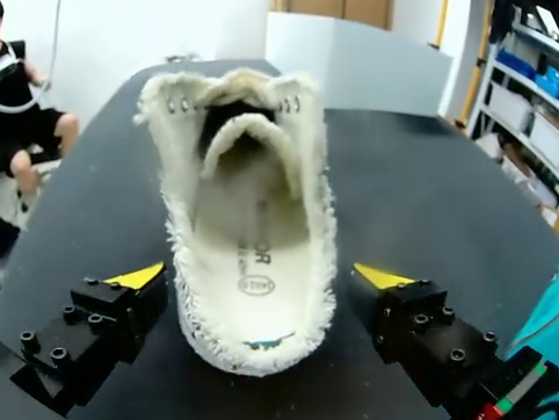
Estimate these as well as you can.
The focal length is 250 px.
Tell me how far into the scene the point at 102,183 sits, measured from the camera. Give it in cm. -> Around 18.8 cm.
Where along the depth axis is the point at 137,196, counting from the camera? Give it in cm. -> The camera is 18.3 cm from the point at 137,196.
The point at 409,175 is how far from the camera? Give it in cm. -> Estimated at 24.6 cm.
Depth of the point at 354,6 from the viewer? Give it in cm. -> Maybe 104.6 cm.
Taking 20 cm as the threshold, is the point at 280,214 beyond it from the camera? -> No.
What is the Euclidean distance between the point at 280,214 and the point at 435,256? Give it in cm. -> Best guess: 13.6 cm.
